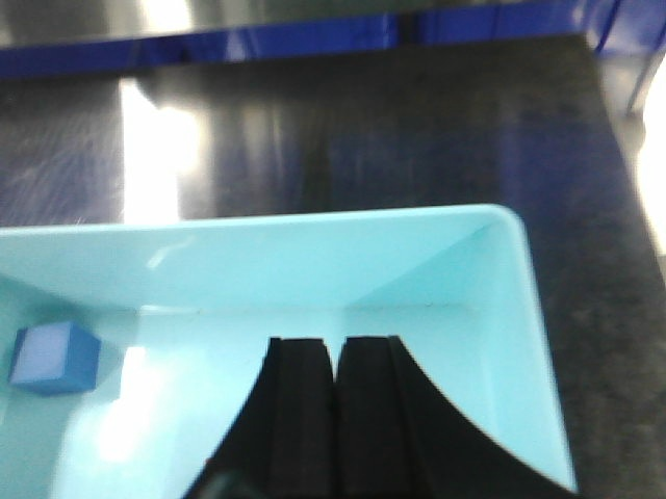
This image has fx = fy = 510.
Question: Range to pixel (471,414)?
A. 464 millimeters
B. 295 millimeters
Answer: B

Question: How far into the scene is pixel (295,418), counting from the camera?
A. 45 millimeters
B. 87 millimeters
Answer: B

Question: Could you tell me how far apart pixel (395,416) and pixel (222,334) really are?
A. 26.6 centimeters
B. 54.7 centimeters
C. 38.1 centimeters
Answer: A

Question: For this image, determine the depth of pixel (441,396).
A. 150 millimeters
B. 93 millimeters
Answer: B

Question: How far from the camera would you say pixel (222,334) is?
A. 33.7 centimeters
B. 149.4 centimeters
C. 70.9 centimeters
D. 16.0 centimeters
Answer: A

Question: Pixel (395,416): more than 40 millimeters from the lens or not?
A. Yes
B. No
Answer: A

